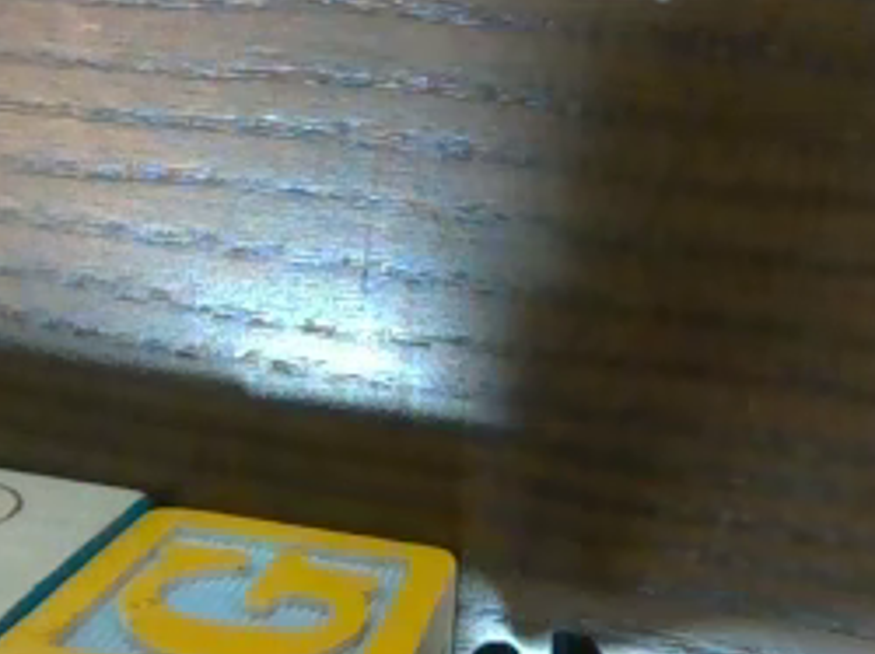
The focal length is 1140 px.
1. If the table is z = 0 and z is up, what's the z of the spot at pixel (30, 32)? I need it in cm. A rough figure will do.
Its height is 0 centimeters.
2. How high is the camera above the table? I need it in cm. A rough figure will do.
The camera is at 10 centimeters.
